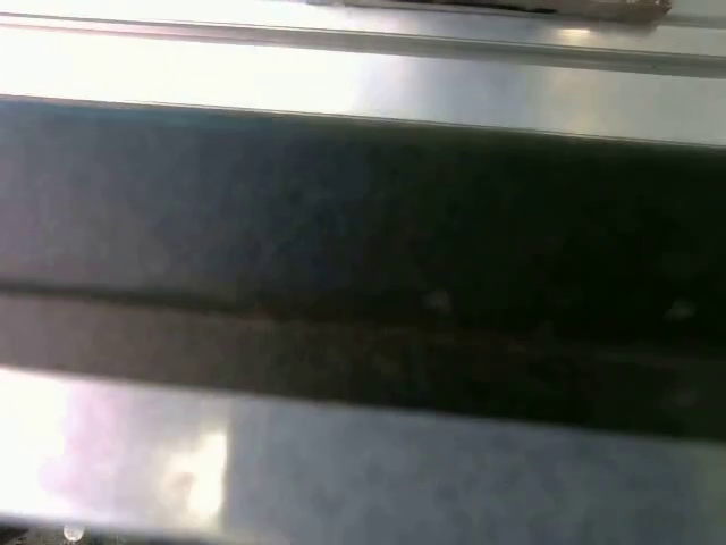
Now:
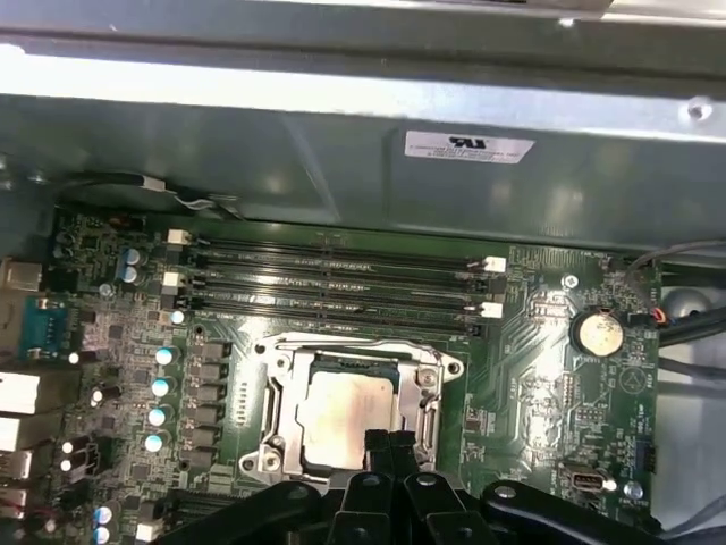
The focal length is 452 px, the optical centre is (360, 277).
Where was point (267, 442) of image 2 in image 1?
out of view
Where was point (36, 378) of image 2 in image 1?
out of view
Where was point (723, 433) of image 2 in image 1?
out of view
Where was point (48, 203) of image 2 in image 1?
out of view
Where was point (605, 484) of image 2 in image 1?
out of view
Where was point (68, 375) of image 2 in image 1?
out of view
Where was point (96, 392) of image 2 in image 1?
out of view
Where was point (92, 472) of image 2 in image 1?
out of view
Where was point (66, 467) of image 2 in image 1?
out of view
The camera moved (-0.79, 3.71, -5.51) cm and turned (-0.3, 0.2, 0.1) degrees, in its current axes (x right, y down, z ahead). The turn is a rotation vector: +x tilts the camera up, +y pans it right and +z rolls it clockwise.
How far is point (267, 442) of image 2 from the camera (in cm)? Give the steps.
Same point in image 1: out of view, so can't triangulate
Depth ≈ 21.3 cm
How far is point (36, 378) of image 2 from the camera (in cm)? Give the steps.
Same point in image 1: out of view, so can't triangulate
Depth ≈ 19.5 cm
